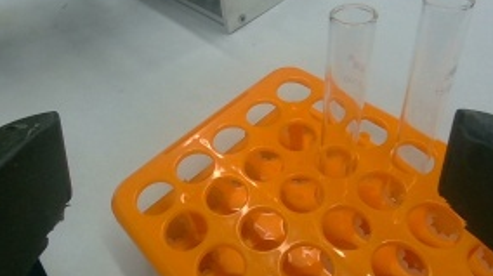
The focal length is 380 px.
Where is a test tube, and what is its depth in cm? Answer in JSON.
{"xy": [448, 6], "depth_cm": 11.5}
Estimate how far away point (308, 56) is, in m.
0.292
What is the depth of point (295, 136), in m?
0.184
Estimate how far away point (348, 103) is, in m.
0.143
